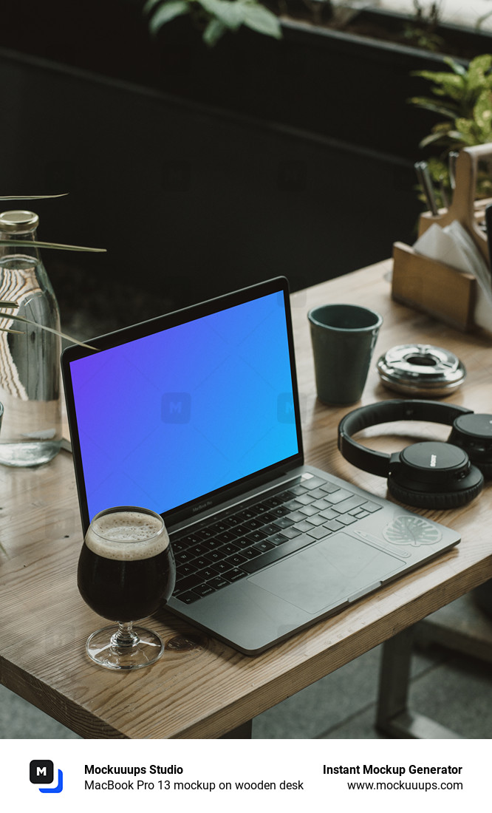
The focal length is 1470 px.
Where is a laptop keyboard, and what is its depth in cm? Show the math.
Location: (261, 535)
Edges: (176, 572), (357, 494)
Apparent size = sqrt((357 - 176)^2 + (572 - 494)^2) = 197 px
Actual size: about 19.8 cm
Depth = focal length * actual size / apparent size = 1470 * 19.8 / 197 = 147.7 cm
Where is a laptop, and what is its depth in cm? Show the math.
Location: (231, 469)
Edges: (114, 332), (345, 606)
Apparent size = sqrt((345 - 114)^2 + (606 - 332)^2) = 358 px
Actual size: about 35.7 cm
Depth = focal length * actual size / apparent size = 1470 * 35.7 / 358 = 146.6 cm
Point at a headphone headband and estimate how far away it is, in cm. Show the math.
Location: (387, 416)
Edges: (338, 447), (464, 406)
Apparent size = sqrt((464 - 338)^2 + (447 - 406)^2) = 133 px
Actual size: about 15.5 cm
Depth = focal length * actual size / apparent size = 1470 * 15.5 / 133 = 171.3 cm
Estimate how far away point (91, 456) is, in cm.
139.7
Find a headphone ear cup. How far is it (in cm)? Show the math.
Location: (438, 496)
Edges: (393, 496), (482, 488)
Apparent size = sqrt((482 - 393)^2 + (496 - 488)^2) = 89 px
Actual size: about 9.4 cm
Depth = focal length * actual size / apparent size = 1470 * 9.4 / 89 = 155.3 cm
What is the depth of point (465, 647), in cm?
235.3
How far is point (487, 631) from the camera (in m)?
2.328
